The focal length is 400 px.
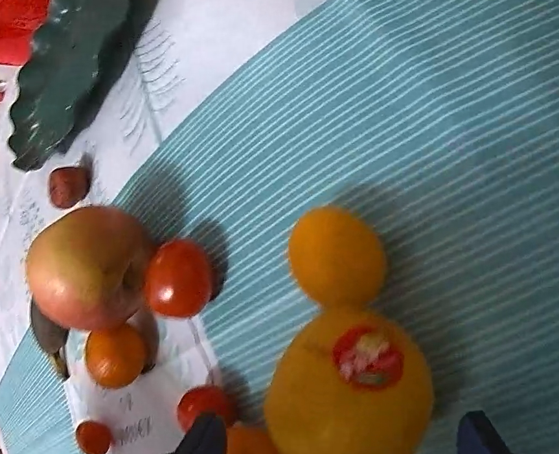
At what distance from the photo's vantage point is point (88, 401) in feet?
0.85

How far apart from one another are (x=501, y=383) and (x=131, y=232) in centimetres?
16.7

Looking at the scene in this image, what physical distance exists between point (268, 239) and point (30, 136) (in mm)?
311

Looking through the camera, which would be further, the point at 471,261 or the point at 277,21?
the point at 277,21

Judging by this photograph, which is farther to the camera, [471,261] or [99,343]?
[99,343]

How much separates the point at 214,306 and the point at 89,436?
156mm

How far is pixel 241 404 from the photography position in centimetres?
16.9

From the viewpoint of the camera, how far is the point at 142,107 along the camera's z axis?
232 mm

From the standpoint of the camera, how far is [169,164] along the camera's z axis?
20.9 cm

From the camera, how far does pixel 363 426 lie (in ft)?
0.29

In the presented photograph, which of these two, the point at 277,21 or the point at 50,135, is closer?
the point at 277,21

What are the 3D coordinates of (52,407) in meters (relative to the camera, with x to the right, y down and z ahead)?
(-0.229, 0.157, 0.310)

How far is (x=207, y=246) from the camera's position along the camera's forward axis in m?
0.19

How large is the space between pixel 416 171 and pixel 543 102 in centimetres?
5.3

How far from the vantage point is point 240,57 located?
0.612 ft

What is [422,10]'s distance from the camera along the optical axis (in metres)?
0.14

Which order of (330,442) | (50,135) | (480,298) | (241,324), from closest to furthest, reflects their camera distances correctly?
(330,442)
(480,298)
(241,324)
(50,135)

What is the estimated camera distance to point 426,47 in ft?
0.44

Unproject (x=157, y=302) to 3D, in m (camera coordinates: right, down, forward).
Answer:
(-0.055, 0.031, 0.167)

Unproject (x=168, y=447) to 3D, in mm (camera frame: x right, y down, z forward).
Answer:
(-71, 125, 201)

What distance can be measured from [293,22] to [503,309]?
0.15 metres

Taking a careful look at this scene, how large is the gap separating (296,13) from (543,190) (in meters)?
0.13

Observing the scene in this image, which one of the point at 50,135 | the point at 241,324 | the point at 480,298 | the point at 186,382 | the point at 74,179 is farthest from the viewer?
the point at 50,135
